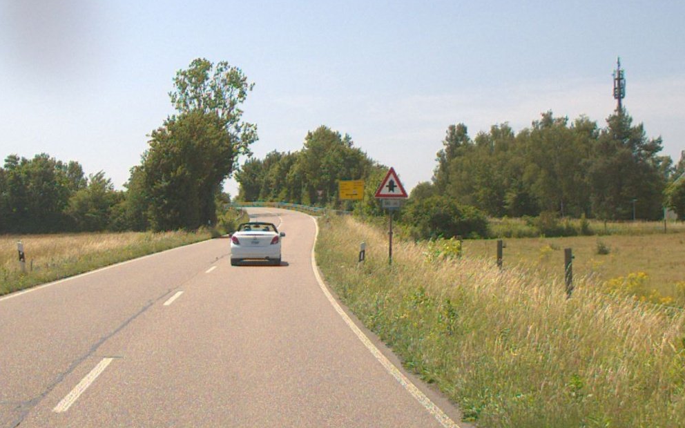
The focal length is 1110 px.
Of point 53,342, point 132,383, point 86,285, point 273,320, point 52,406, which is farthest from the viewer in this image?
point 86,285

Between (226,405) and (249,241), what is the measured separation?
26.7 m

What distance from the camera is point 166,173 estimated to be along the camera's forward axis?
76.2 meters

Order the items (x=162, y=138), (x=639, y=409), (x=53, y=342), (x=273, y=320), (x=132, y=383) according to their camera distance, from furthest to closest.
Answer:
(x=162, y=138), (x=273, y=320), (x=53, y=342), (x=132, y=383), (x=639, y=409)

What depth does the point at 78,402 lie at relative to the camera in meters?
9.50

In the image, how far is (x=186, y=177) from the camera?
2935 inches

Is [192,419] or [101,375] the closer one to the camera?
[192,419]

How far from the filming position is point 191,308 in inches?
785

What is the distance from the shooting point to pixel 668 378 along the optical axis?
890 centimetres

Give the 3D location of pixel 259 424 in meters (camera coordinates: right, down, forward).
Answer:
(-0.66, 1.58, 8.74)

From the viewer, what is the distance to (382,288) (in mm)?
21957

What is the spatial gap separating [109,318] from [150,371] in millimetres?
6107

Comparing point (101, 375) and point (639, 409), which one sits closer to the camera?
point (639, 409)

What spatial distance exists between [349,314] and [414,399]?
9.11 meters

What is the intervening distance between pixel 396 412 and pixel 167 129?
69.2 m

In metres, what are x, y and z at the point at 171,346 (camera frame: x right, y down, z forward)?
(-2.17, 1.61, 14.02)

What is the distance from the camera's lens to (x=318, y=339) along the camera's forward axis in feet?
49.4

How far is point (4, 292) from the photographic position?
22866 mm

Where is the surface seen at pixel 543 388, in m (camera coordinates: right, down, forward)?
(1.50, 1.25, 8.55)

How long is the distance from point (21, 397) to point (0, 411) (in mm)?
630

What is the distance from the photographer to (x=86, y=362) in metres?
12.2

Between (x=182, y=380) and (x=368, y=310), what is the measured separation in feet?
24.4
